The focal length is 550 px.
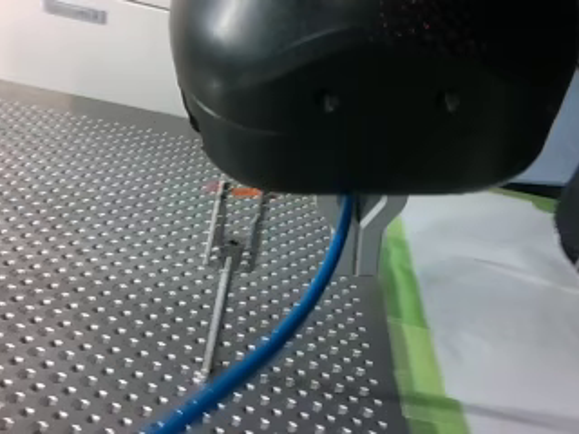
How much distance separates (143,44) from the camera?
1184mm

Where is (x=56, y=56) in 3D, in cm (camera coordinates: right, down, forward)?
(-49.2, -33.9, 120.6)

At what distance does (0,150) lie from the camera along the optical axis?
60.3 centimetres

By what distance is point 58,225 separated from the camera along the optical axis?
0.518 m

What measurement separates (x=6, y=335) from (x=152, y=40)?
90.5 centimetres

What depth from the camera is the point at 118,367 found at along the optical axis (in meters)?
0.395

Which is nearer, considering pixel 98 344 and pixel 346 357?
pixel 98 344

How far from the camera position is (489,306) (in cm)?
57.4

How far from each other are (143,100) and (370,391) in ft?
3.202

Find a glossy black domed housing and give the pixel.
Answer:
(377, 89)

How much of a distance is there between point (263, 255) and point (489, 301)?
0.250 m

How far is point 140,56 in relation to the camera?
1196mm

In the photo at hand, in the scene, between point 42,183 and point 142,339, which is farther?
point 42,183

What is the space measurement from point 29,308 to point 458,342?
36.7 centimetres

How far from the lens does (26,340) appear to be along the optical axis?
40.2 centimetres

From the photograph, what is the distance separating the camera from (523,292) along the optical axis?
0.620 metres

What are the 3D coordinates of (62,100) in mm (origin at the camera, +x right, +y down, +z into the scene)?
(-297, -153, 743)

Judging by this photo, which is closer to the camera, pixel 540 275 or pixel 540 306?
pixel 540 306
